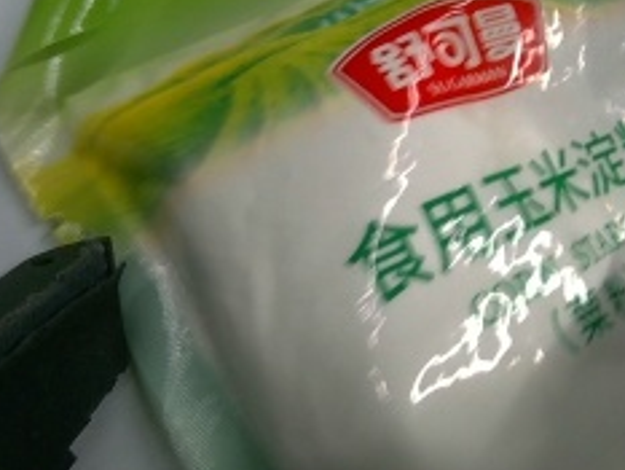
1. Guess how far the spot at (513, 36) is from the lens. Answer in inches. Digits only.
4.1
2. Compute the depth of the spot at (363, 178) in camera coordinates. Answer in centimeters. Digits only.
8.6
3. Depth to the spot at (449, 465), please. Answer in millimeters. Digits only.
78
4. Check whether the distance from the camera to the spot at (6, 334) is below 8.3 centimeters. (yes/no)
Yes.
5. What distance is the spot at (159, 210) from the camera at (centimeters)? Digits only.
8.9
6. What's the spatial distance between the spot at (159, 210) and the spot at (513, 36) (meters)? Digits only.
0.070
